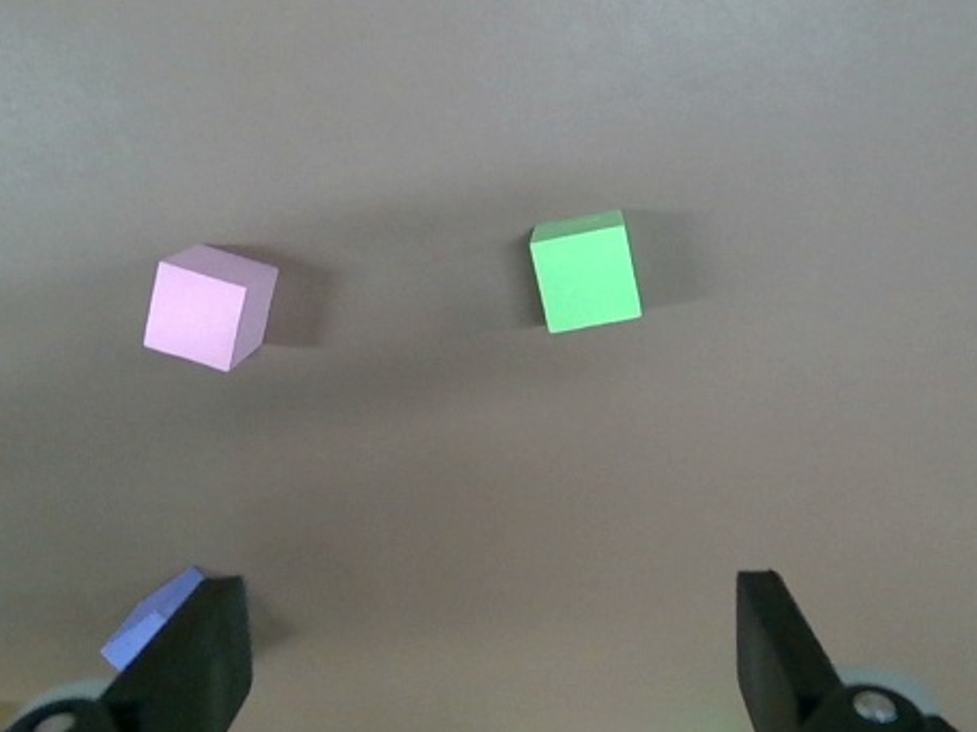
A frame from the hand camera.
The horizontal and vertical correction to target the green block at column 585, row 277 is 36 millimetres to the right and 21 millimetres up.
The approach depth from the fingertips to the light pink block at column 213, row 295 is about 373 millimetres.
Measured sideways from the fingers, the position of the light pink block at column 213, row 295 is 202 millimetres to the left.
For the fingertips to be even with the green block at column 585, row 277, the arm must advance 363 millimetres.
